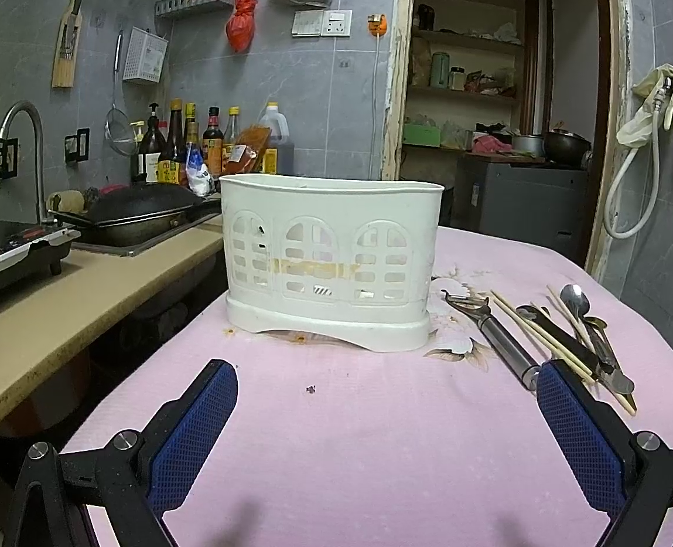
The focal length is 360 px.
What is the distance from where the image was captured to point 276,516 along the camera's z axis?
13.9 cm

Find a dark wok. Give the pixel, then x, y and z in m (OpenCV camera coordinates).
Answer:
[139,217], at (-0.354, -0.094, 0.565)

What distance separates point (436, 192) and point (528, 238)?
49.72 inches

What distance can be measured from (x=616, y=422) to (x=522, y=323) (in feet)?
0.933

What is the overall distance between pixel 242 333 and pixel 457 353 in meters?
0.181

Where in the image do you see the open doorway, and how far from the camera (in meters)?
(499,100), 1.904 meters

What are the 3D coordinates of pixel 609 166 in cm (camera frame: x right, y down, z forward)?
(82.7, -32.7, 83.2)

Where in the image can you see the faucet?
(38, 168)

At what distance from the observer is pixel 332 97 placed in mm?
926

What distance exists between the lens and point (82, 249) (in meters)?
0.473

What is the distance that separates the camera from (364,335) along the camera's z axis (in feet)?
0.911

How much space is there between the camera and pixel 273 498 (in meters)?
0.148

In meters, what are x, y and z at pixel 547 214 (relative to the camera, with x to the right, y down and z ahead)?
(0.841, -0.234, 1.252)

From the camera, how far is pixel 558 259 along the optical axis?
51.9 cm

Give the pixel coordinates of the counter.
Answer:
(60, 311)

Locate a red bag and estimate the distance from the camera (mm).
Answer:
(241, 24), 823 mm

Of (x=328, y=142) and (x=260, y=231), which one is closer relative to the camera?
(x=260, y=231)

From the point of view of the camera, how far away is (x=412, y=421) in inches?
8.03

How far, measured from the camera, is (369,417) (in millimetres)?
209

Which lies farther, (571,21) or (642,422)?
(571,21)

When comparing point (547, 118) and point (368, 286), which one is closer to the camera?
point (368, 286)

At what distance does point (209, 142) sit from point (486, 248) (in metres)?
0.827

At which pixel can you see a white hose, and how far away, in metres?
[657, 123], 0.601 metres
